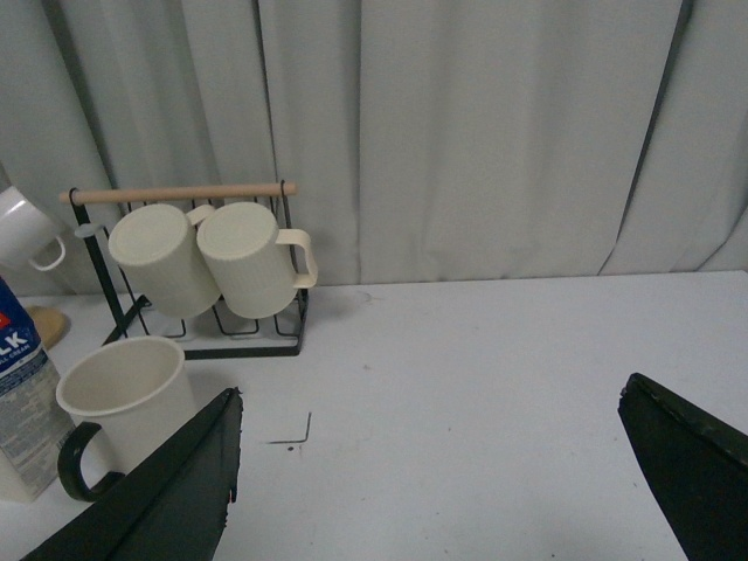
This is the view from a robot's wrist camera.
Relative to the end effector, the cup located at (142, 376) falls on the left.
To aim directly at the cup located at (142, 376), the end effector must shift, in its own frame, down.
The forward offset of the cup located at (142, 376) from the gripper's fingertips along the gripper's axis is 239 millimeters.
